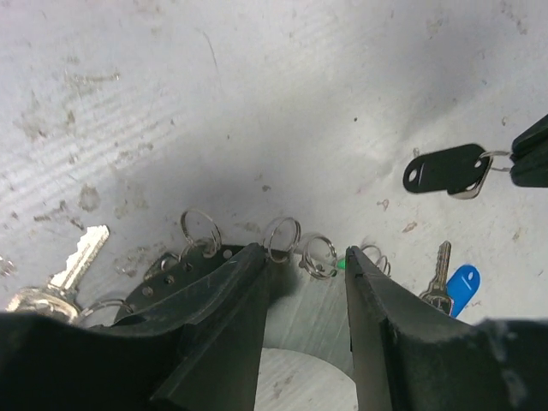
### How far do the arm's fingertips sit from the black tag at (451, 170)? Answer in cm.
Around 7.5 centimeters.

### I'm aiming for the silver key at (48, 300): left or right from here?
Left.

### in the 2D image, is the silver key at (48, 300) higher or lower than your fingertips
Lower.

